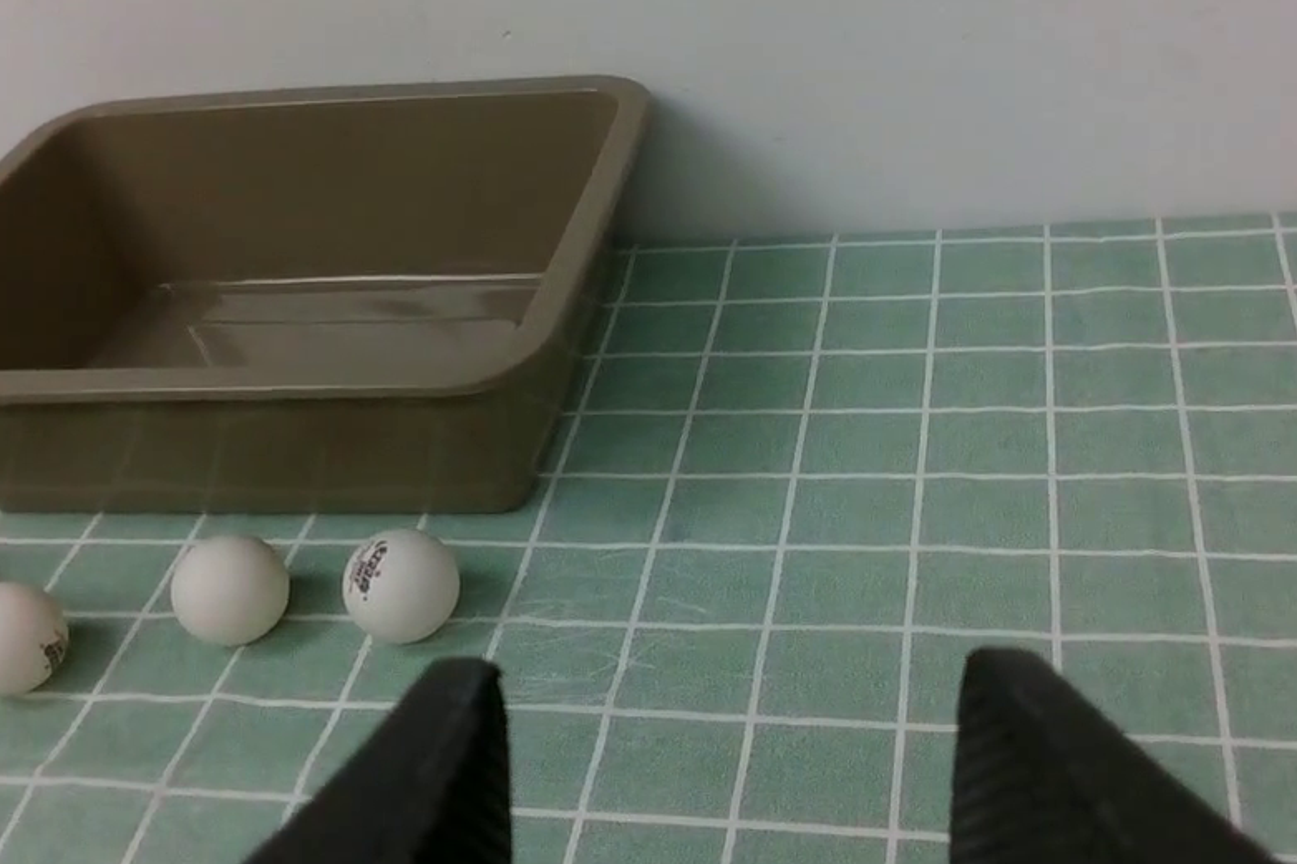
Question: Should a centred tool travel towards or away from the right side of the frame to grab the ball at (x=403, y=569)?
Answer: away from

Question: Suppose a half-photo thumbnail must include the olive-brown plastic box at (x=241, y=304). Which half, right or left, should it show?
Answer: left

